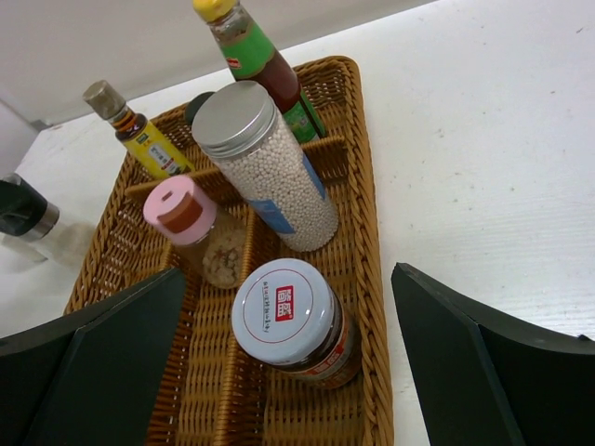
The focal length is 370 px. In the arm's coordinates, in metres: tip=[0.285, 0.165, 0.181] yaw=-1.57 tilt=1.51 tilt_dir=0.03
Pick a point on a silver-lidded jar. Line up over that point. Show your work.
Silver-lidded jar: pixel (240, 129)
Going straight down, the gripper lands at: (356, 348)
Error right in the image: about -0.033 m
Error up in the image: about 0.108 m
Image right, in the arm's axes = (cos(yaw), sin(yaw)) = (cos(-1.57), sin(-1.57)) = (0.001, -1.000)
Image up, in the arm's axes = (-sin(yaw), cos(yaw)) = (1.000, 0.001)
Move = error right * image right + error up * image up = -0.033 * (0.001, -1.000) + 0.108 * (1.000, 0.001) = (0.108, 0.033) m
New position = tip + move = (0.285, 0.165) + (0.108, 0.033) = (0.393, 0.198) m
Length of the move = sqrt(0.108^2 + 0.033^2) = 0.113 m
Lined up before the move (within 0.02 m)? 0.113 >= 0.02, so no
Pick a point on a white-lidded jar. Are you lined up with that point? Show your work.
White-lidded jar: pixel (292, 324)
Going straight down, the gripper lands at: (356, 348)
Error right in the image: about -0.023 m
Error up in the image: about 0.003 m
Image right, in the arm's axes = (cos(yaw), sin(yaw)) = (cos(-1.57), sin(-1.57)) = (0.001, -1.000)
Image up, in the arm's axes = (-sin(yaw), cos(yaw)) = (1.000, 0.001)
Move = error right * image right + error up * image up = -0.023 * (0.001, -1.000) + 0.003 * (1.000, 0.001) = (0.003, 0.023) m
New position = tip + move = (0.285, 0.165) + (0.003, 0.023) = (0.288, 0.188) m
Length of the move = sqrt(0.003^2 + 0.023^2) = 0.023 m
Lined up (within 0.02 m)? 0.023 >= 0.02, so no
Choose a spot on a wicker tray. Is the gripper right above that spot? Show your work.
Wicker tray: pixel (238, 411)
Going straight down, the gripper lands at: (356, 348)
Error right in the image: about -0.088 m
Error up in the image: about -0.028 m
Image right, in the arm's axes = (cos(yaw), sin(yaw)) = (cos(-1.57), sin(-1.57)) = (0.001, -1.000)
Image up, in the arm's axes = (-sin(yaw), cos(yaw)) = (1.000, 0.001)
Move = error right * image right + error up * image up = -0.088 * (0.001, -1.000) + (-0.028) * (1.000, 0.001) = (-0.028, 0.088) m
New position = tip + move = (0.285, 0.165) + (-0.028, 0.088) = (0.257, 0.253) m
Length of the move = sqrt((-0.028)^2 + 0.088^2) = 0.092 m
Lined up (within 0.02 m)? 0.092 >= 0.02, so no
